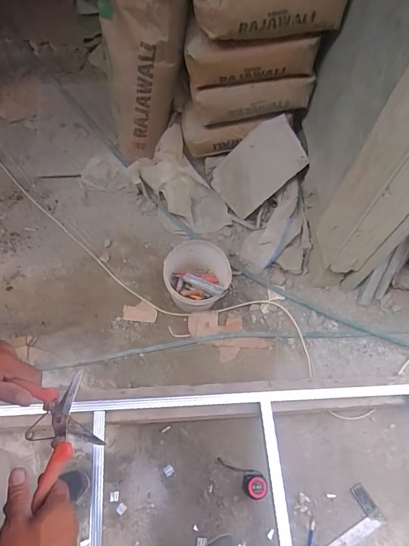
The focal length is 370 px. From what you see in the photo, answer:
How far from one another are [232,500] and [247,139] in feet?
4.073

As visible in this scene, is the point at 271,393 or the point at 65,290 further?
the point at 65,290

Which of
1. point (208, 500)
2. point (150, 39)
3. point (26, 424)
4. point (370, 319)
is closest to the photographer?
point (26, 424)

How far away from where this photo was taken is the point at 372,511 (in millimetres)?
1092

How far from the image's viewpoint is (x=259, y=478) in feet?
3.542

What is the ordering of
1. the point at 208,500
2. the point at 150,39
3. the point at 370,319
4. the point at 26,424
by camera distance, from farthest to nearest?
1. the point at 370,319
2. the point at 150,39
3. the point at 208,500
4. the point at 26,424

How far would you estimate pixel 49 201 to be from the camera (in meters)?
1.478

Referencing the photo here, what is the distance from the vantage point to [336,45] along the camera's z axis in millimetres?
1222

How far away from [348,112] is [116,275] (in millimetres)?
899

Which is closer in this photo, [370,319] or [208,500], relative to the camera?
[208,500]

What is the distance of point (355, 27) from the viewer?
3.732ft

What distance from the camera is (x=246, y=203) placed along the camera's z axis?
1447 mm

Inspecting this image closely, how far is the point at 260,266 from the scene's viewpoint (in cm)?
137.7

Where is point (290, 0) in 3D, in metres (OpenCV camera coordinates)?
(0.231, -0.731, 1.130)

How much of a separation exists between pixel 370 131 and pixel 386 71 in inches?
5.27

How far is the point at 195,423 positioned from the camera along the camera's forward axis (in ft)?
3.767

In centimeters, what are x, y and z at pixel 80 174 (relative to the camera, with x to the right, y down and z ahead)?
(-51.1, -38.3, 153.6)

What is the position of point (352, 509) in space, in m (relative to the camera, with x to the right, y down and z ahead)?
(0.470, 0.761, 1.092)

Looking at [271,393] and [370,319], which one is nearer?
[271,393]

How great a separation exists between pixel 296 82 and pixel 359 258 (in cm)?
63.2

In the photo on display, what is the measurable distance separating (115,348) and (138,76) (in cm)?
91.2

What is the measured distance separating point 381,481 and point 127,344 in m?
0.967

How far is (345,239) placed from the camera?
1.088m
